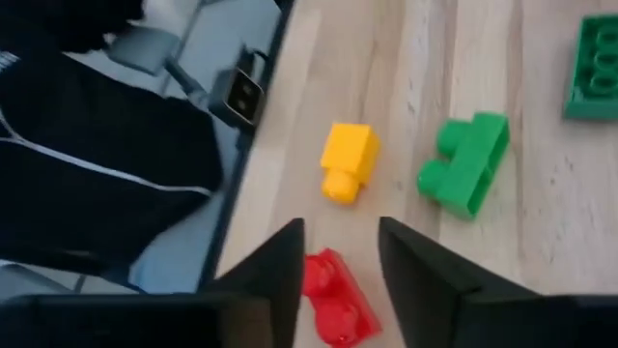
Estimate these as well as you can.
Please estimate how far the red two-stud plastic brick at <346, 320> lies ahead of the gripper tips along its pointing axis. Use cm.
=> 5.2 cm
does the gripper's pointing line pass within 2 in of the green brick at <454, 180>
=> no
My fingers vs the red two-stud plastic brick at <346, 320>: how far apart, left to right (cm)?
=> right: 1.1 cm
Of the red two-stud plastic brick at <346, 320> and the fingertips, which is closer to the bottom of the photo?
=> the red two-stud plastic brick at <346, 320>
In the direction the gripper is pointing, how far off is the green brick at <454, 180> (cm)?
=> 8.0 cm
